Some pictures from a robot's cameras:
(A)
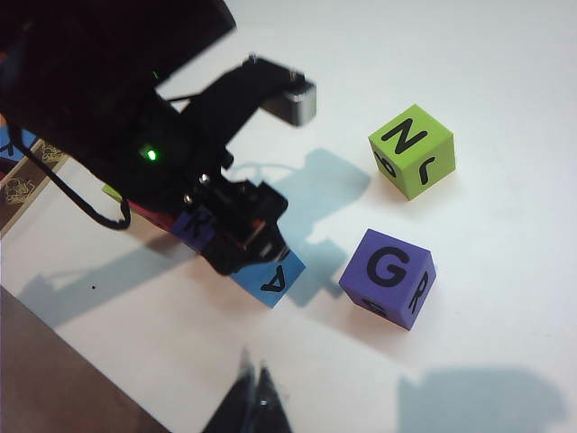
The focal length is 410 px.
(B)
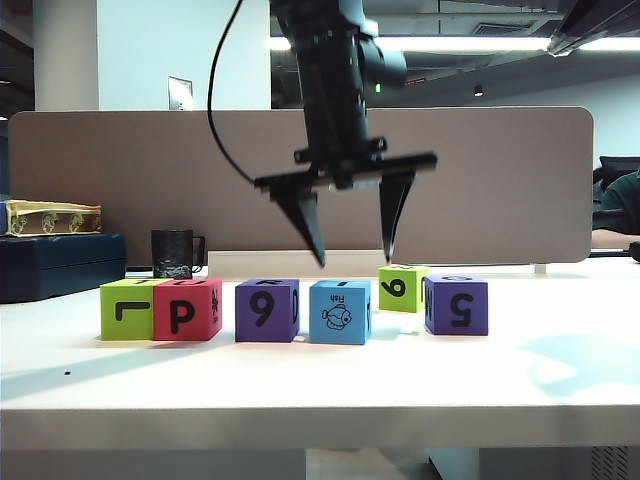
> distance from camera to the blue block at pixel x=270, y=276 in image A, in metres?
About 0.357 m.
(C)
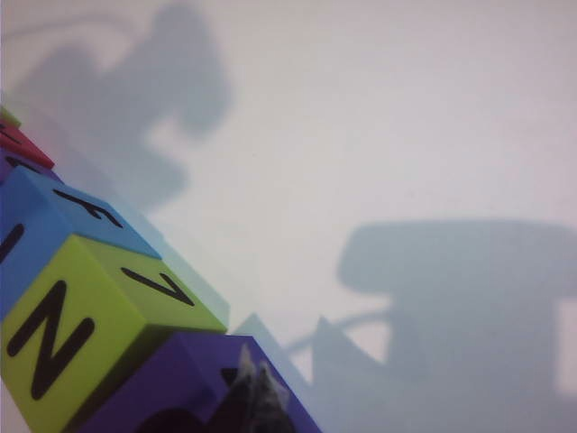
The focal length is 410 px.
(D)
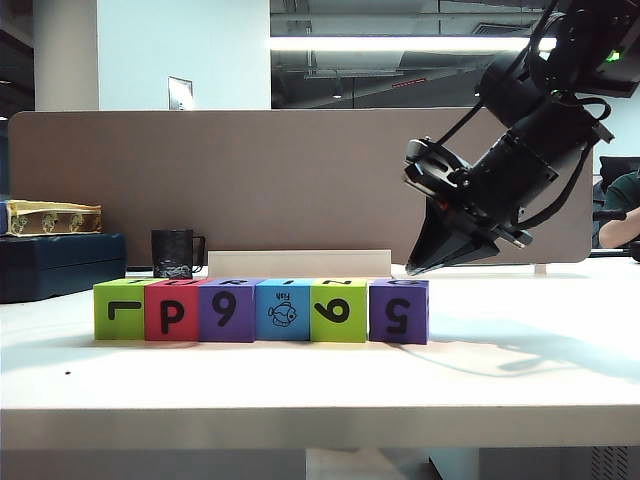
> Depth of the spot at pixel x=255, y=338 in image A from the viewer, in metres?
That's 0.365 m.
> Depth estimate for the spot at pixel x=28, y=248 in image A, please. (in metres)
I'd say 0.545 m.
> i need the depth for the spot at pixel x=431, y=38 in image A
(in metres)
Around 0.466 m.
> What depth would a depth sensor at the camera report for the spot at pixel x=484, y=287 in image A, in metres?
About 0.318 m.
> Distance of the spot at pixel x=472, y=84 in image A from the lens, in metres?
The spot at pixel x=472, y=84 in image A sits about 0.414 m away.
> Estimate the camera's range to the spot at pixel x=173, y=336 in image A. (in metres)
About 0.398 m.
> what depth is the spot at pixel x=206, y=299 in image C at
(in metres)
Its depth is about 0.179 m.
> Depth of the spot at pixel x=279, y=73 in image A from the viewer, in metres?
Around 0.257 m.
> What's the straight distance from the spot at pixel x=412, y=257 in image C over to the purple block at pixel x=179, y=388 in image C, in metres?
About 0.091 m, straight-line.
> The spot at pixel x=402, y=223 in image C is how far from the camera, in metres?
Its depth is about 0.158 m.
